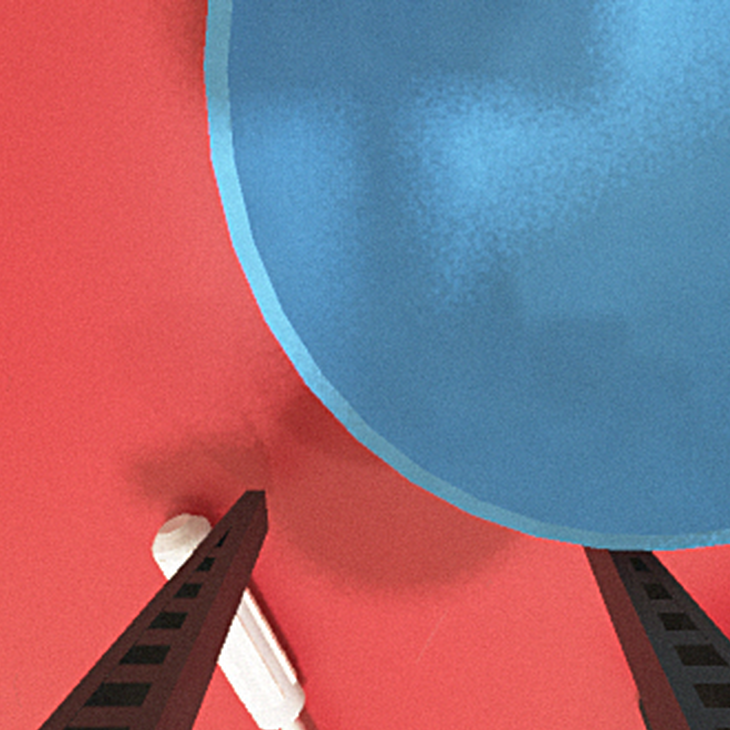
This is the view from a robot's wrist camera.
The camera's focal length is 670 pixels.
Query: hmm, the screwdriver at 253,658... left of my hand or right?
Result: Left
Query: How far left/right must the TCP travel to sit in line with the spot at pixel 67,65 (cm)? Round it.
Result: Left by 7 cm
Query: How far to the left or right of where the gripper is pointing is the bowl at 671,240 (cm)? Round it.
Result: Right by 5 cm
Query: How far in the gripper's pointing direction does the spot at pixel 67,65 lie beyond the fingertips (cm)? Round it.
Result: About 1 cm
